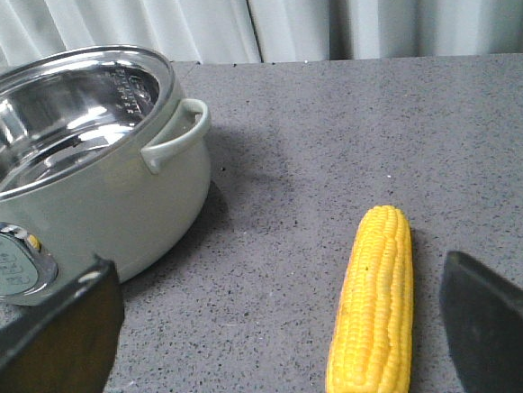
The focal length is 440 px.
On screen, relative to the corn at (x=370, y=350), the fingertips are higher.
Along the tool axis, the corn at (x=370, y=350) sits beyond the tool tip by 10.5 cm.
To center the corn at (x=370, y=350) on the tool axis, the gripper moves 5.5 cm right and 11.9 cm down.
